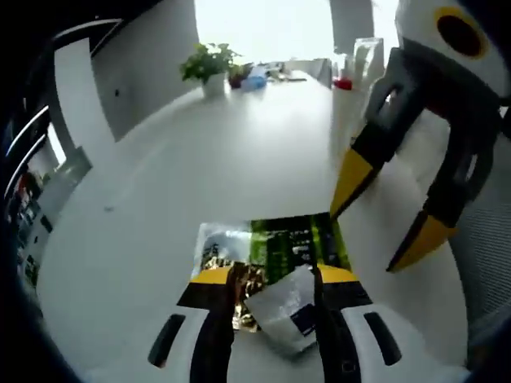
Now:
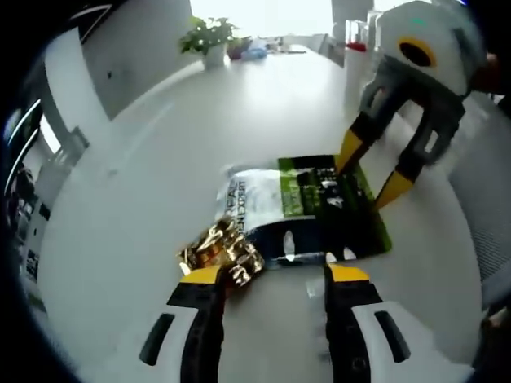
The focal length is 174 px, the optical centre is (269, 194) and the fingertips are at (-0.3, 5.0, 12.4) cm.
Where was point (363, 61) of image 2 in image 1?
[348, 99]
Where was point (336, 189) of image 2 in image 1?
[306, 255]
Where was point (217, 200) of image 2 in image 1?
[194, 259]
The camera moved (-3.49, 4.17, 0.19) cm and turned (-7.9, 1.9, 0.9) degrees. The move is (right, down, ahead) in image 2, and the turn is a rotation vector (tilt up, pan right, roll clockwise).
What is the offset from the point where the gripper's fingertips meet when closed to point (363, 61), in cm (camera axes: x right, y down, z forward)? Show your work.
In image 1: (348, 99)
Lens distortion: too large to triangulate
Depth ~ 14.6 cm
Right of the camera ~ 11.9 cm
Down from the camera ~ -16.8 cm
Offset = (right, down, depth) - fingertips = (11.9, -16.8, 14.6) - (-0.3, 5.0, 12.4) = (12.2, -21.8, 2.2) cm
Would the fingertips close on that exact spot? no
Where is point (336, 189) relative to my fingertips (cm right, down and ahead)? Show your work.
In image 1: (306, 255)
Lens distortion: too large to triangulate
Depth ~ 16.1 cm
Right of the camera ~ 6.6 cm
Down from the camera ~ -0.5 cm
Offset = (right, down, depth) - fingertips = (6.6, -0.5, 16.1) - (-0.3, 5.0, 12.4) = (6.9, -5.5, 3.7) cm
Would the fingertips close on that exact spot? no
